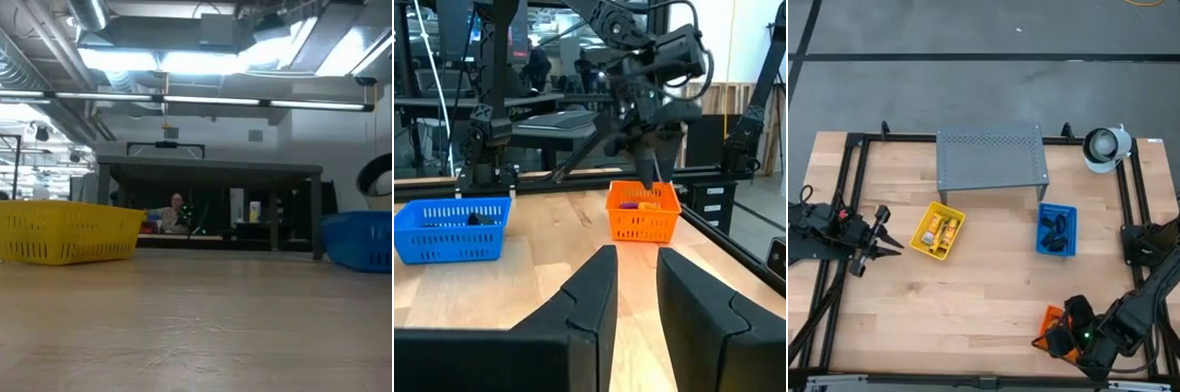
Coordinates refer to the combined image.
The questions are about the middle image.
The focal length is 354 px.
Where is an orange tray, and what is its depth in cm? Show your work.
Location: (643, 223)
Edge pixels: (607, 212), (681, 212)
Apparent span = 681 - 607 = 74 px
Actual span: about 10.7 cm
Distance from the camera = focal length * actual span / apparent span = 354 * 10.7 / 74 = 51.2 cm
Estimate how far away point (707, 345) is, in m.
0.066
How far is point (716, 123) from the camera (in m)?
2.692
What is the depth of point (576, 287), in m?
0.076
